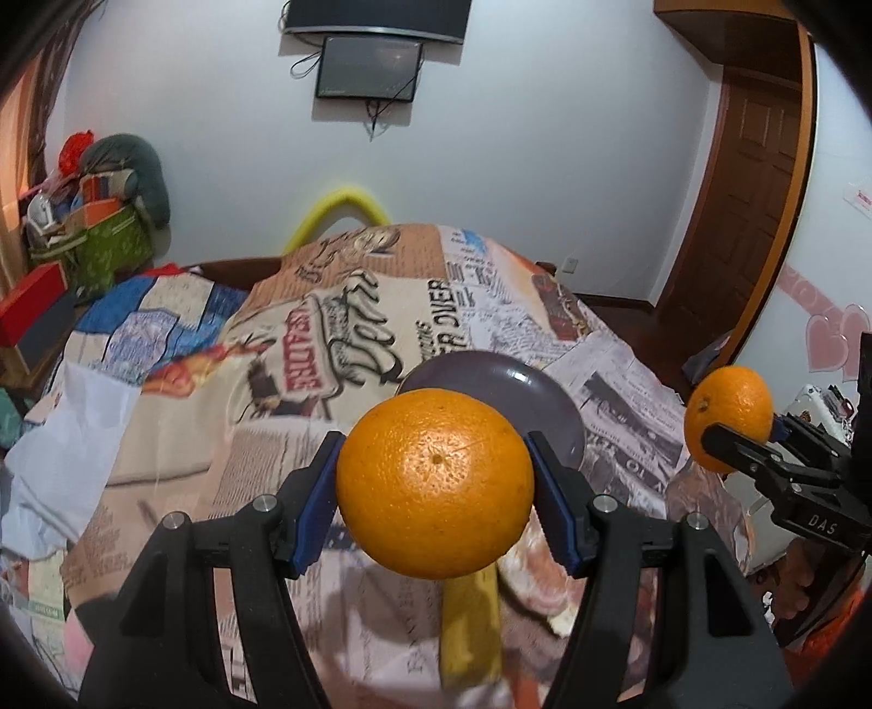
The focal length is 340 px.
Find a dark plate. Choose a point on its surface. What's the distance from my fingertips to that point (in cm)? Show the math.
Where the fingertips would meet: pixel (436, 439), depth ≈ 13.1 cm
Dark plate: pixel (525, 395), depth ≈ 35.9 cm
Forward = object depth - fingertip depth = 35.9 - 13.1 = 22.8 cm
Right of the fingertips ≈ 9.7 cm
Down from the fingertips ≈ 1.2 cm
Distance = √(forward² + right² + down²) = √(22.8² + 9.7² + 1.2²) = 24.8 cm
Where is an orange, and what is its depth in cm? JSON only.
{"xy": [434, 476], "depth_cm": 8.2}
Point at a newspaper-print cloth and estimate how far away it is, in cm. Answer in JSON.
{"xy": [325, 338], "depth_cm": 39.9}
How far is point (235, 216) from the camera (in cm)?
122.1
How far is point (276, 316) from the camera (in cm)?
48.5
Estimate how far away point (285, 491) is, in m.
0.08
